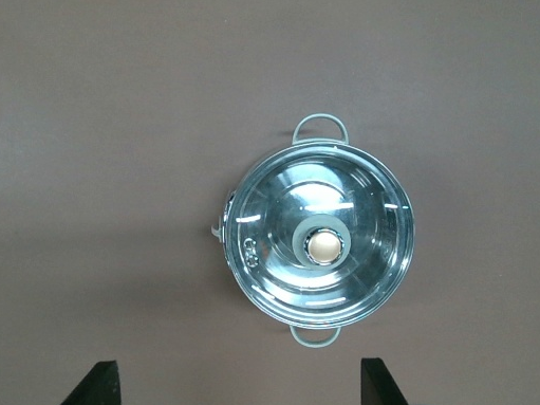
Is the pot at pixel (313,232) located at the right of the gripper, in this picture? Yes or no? Yes
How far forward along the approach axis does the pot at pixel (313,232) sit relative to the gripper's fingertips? Approx. 31 centimeters.
